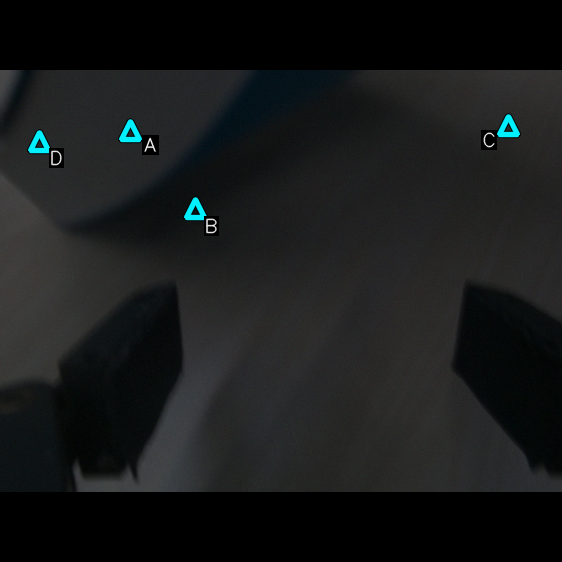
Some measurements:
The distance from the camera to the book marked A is 12.6 cm.
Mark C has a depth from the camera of 20.5 cm.
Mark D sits 14.1 cm from the camera.
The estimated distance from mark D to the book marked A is 4.3 cm.
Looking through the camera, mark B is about 17.5 cm away.
